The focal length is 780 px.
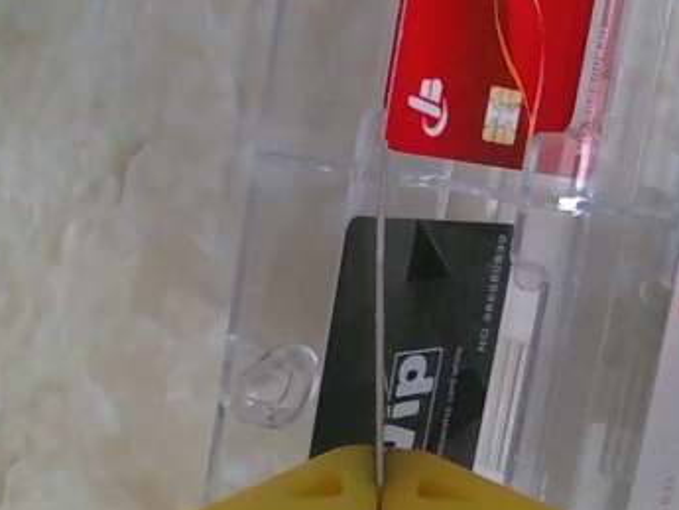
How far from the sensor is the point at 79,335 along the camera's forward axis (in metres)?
0.326

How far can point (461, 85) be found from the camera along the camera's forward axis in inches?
5.65

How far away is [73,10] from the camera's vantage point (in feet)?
1.047

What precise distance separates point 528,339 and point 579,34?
9.9 centimetres

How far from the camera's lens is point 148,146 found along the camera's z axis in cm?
30.0

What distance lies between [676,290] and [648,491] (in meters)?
0.044

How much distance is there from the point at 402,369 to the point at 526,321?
0.256 ft

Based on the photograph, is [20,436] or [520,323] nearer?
[520,323]

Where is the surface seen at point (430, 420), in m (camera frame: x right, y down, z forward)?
(0.019, 0.035, 0.167)

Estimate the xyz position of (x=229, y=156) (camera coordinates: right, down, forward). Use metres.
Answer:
(-0.039, -0.035, 0.279)

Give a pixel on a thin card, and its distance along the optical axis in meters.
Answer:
(380, 321), 0.144 meters

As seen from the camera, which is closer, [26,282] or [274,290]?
[274,290]

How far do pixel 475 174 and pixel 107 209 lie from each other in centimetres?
20.0

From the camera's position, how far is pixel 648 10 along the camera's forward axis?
0.199m

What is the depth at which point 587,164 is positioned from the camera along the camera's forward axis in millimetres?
161

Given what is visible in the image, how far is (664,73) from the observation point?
7.80 inches

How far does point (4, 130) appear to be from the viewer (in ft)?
1.138

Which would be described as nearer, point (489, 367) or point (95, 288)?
point (489, 367)
